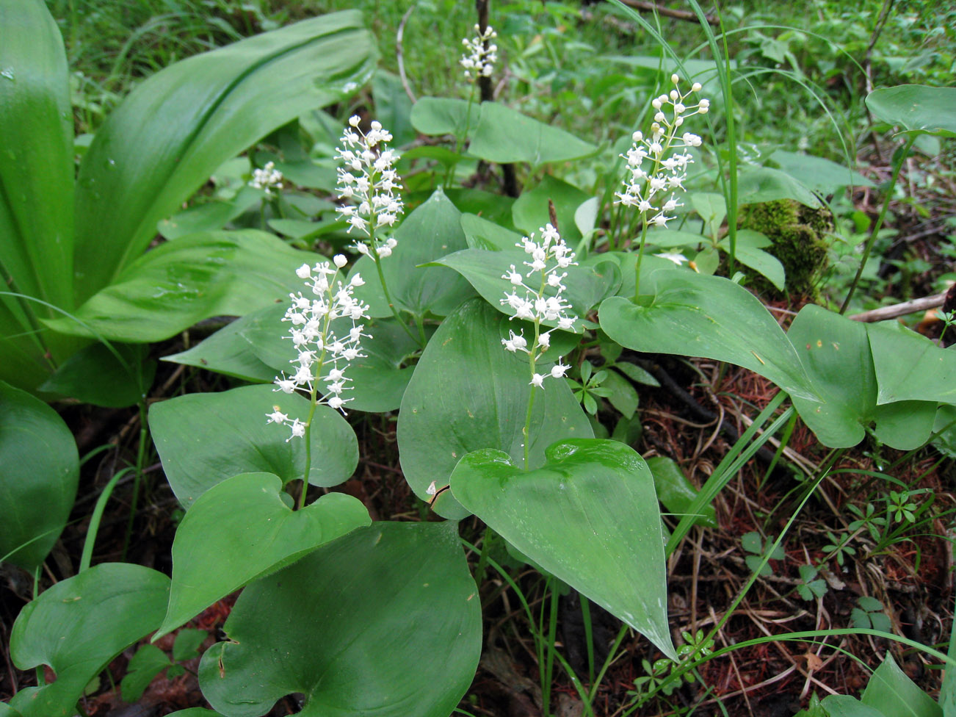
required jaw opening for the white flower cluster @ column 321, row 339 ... 0.023 metres
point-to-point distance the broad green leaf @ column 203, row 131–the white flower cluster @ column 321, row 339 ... 0.216 metres
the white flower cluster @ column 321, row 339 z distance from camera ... 0.194 metres
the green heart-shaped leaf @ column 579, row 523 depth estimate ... 0.180 metres
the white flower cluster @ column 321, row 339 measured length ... 0.059 metres
